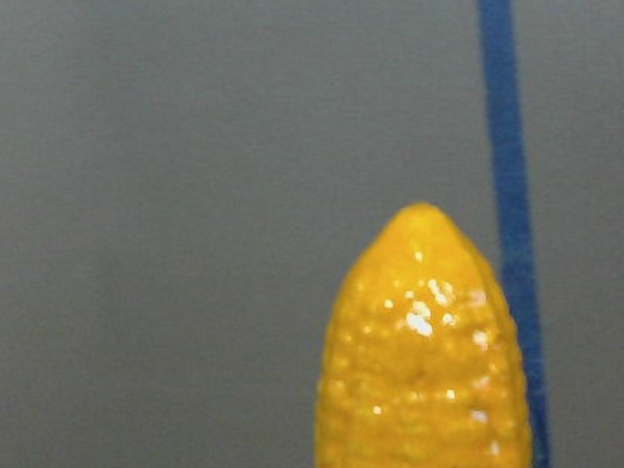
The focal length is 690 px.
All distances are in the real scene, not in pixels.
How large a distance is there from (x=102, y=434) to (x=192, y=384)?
3.1 centimetres

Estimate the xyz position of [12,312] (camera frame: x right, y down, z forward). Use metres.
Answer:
(-0.087, 0.023, 0.209)

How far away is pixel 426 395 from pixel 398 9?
11.6 cm

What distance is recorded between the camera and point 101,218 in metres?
0.201

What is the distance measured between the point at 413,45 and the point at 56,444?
0.154 metres

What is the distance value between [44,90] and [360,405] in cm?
14.2

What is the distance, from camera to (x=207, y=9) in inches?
7.46

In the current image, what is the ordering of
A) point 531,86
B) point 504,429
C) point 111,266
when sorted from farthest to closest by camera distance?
point 111,266 > point 531,86 > point 504,429

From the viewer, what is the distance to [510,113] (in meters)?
0.183

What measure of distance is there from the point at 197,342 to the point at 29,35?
3.94 inches

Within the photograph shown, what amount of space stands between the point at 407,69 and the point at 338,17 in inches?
0.93

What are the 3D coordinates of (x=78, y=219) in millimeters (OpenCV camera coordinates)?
(-67, -4, 202)

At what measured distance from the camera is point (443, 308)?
10.8 centimetres

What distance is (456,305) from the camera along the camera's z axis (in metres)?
0.109

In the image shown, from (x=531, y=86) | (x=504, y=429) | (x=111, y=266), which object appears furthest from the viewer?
(x=111, y=266)

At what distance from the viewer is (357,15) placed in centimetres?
18.5

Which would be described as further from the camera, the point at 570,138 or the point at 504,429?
the point at 570,138

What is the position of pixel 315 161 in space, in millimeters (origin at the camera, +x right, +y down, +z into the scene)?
(1, -20, 191)

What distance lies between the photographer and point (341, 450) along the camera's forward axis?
10.9cm

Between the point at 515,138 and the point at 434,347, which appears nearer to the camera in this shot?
the point at 434,347

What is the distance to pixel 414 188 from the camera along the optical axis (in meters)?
0.189

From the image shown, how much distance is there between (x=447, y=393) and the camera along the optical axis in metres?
0.104

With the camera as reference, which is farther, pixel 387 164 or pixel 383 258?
pixel 387 164
